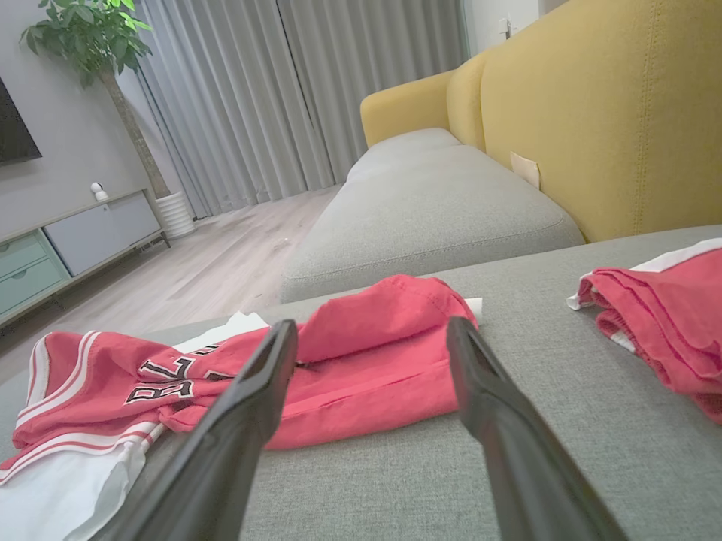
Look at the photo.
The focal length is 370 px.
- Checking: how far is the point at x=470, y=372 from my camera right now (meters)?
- around 0.084 m
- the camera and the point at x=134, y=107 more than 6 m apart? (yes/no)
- no
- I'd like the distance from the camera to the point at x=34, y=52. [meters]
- around 2.616 m
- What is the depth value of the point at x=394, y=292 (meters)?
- around 0.324 m
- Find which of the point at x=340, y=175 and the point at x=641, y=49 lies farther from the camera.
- the point at x=340, y=175
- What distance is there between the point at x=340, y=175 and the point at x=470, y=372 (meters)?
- around 3.907 m
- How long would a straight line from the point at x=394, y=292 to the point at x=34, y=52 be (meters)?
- around 3.603 m
